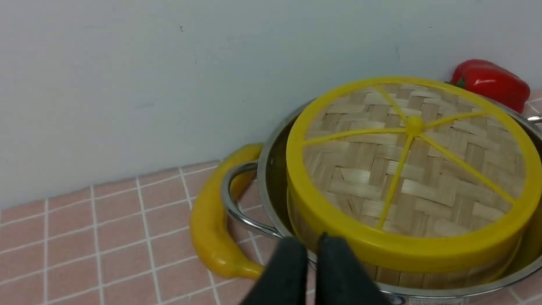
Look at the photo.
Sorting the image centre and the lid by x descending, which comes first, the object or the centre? the object
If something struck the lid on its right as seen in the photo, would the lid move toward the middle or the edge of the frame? the middle
